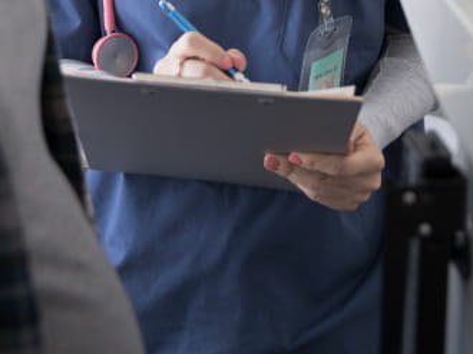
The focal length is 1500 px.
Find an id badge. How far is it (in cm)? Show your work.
Location: (326, 52)
Endpoints: (314, 89), (328, 2)
Span in the image = sqrt((328 - 314)**2 + (89 - 2)**2) = 88 px
Physical span ~ 10.0 cm
Depth = focal length * physical span / span in the image = 1500 * 10.0 / 88 = 170.5 cm
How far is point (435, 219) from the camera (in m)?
1.265
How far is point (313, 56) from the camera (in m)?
1.683
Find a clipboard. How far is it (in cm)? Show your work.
Location: (201, 125)
Endpoints: (75, 119), (350, 134)
Span in the image = sqrt((350 - 75)**2 + (134 - 119)**2) = 275 px
Physical span ~ 27.9 cm
Depth = focal length * physical span / span in the image = 1500 * 27.9 / 275 = 152.2 cm
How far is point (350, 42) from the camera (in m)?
1.720
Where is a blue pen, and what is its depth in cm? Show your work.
Location: (191, 27)
Endpoints: (158, 2), (250, 80)
Span in the image = sqrt((250 - 158)**2 + (80 - 2)**2) = 121 px
Physical span ~ 13.3 cm
Depth = focal length * physical span / span in the image = 1500 * 13.3 / 121 = 164.9 cm
